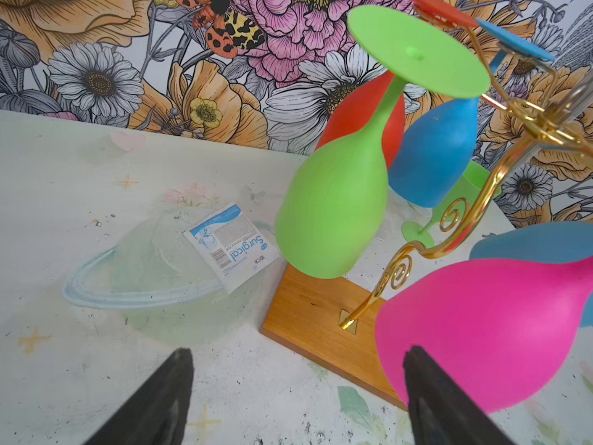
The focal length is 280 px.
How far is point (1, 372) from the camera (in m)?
0.260
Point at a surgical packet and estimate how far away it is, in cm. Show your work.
Location: (231, 245)
Edge pixels: (211, 216), (257, 273)
Span in the image = √((257 − 211)² + (273 − 216)²) = 73 px
True span ≈ 11.0 cm
Depth = focal length × true span ÷ span in the image = 280 × 11.0 ÷ 73 = 42.2 cm
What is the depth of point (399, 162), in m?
0.332
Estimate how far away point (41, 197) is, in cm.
37.6
